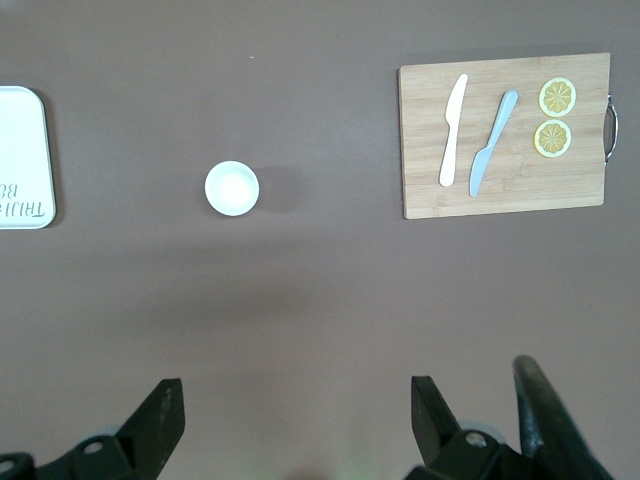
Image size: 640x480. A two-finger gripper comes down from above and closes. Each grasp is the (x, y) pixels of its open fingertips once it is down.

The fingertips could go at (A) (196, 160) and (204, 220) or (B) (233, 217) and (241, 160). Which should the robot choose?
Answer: B

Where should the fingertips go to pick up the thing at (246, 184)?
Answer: [[233, 159], [237, 218]]

